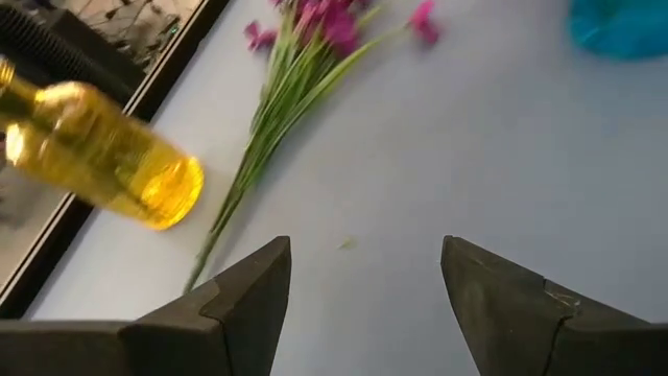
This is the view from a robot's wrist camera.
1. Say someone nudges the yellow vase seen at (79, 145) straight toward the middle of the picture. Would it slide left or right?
right
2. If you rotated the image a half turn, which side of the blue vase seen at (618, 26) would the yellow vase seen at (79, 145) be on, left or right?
right
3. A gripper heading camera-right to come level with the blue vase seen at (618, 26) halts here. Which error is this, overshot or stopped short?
stopped short
